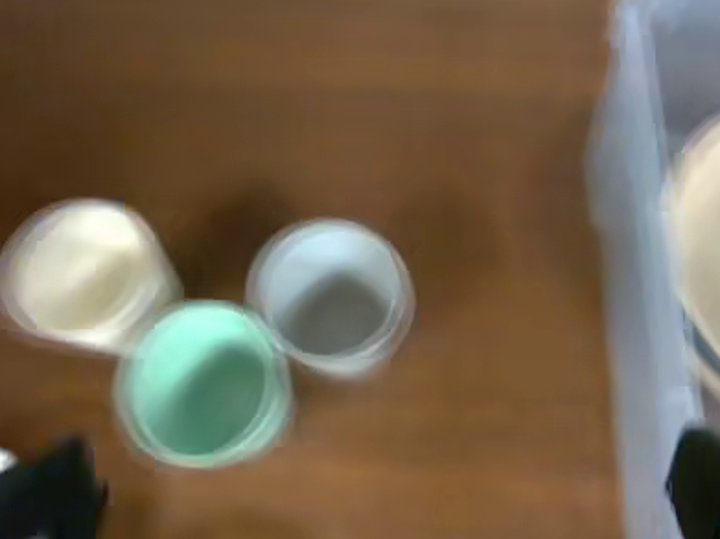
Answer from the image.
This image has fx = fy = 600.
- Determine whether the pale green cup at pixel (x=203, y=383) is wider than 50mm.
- Yep.
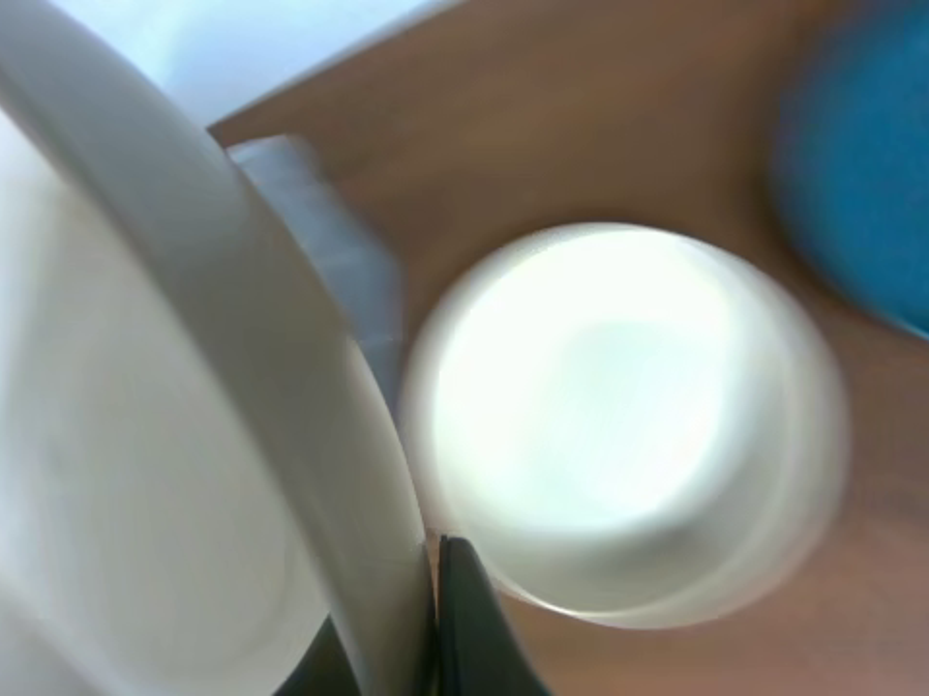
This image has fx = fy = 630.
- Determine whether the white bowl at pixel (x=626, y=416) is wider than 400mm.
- Nope.
